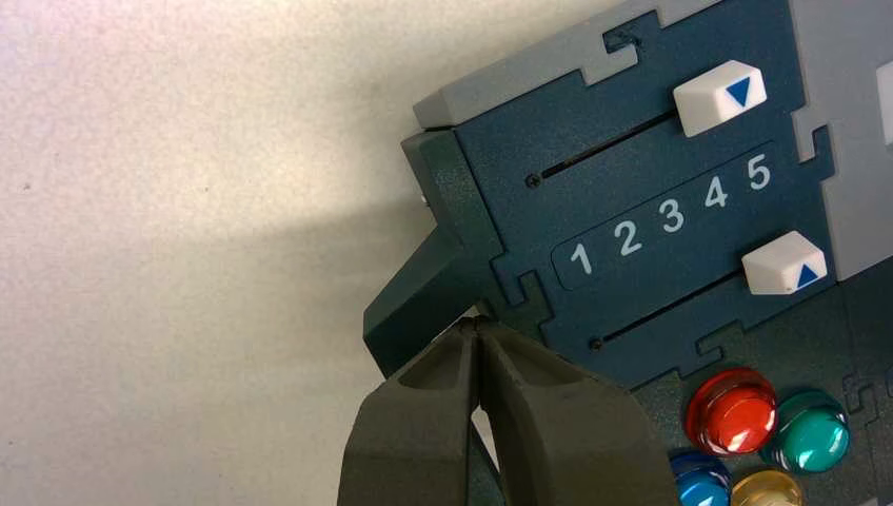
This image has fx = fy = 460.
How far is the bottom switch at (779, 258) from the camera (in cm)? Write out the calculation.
True size ≈ 1.6 cm
Edges: (771, 241), (796, 291)
Size in the image = sqrt((796 - 771)^2 + (291 - 241)^2) = 56 px
Depth = focal length * true size / size in the image = 460 * 1.6 / 56 = 13.1 cm
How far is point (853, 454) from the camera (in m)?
0.171
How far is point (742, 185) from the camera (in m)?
0.131
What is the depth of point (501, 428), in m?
0.111
